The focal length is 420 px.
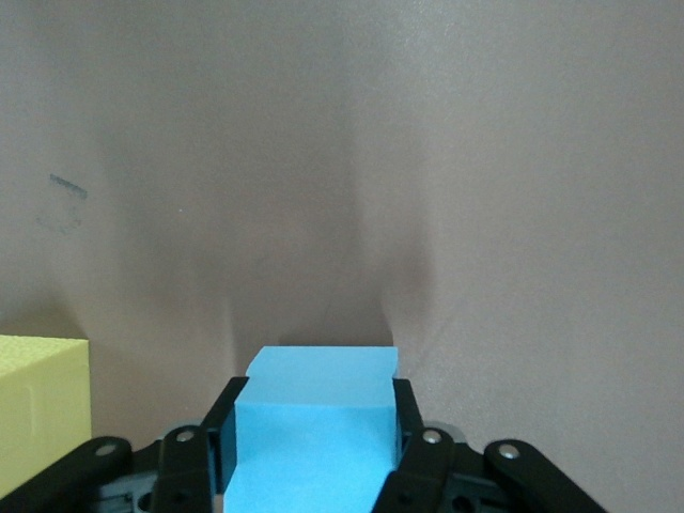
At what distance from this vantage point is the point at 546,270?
0.184 meters

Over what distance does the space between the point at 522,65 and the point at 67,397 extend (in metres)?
0.250

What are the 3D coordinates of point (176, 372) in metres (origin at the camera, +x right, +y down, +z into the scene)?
(-0.081, 0.054, 0.198)

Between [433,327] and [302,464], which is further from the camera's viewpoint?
[433,327]

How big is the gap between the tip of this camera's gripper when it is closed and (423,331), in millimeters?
60

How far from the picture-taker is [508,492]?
0.324 ft

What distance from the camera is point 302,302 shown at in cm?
19.2

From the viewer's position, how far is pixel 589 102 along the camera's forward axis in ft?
0.580

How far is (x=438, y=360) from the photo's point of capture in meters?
0.190

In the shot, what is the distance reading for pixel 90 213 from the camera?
194 millimetres

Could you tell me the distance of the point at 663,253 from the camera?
18.0cm

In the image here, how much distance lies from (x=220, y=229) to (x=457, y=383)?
0.428ft

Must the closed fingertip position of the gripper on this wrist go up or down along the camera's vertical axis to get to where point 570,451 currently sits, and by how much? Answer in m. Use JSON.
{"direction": "down", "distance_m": 0.026}

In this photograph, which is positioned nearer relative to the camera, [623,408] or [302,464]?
[302,464]

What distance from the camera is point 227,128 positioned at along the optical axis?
0.187m

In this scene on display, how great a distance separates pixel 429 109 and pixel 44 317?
207mm

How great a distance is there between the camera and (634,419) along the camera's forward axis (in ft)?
0.611

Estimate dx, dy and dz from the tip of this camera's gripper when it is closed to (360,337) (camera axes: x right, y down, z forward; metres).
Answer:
(0.017, -0.027, 0.027)

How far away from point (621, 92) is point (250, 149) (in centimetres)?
16.3

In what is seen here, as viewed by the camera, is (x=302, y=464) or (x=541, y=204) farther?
(x=541, y=204)

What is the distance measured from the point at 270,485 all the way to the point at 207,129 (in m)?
0.148

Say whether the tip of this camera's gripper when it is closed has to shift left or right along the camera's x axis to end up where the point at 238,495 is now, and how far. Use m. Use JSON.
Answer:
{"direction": "left", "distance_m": 0.023}

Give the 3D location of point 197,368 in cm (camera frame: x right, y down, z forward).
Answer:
(-7.1, 5.1, 19.7)

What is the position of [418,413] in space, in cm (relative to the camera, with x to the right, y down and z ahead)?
(2.3, 4.9, 13.2)

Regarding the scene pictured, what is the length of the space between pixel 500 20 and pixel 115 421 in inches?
10.13
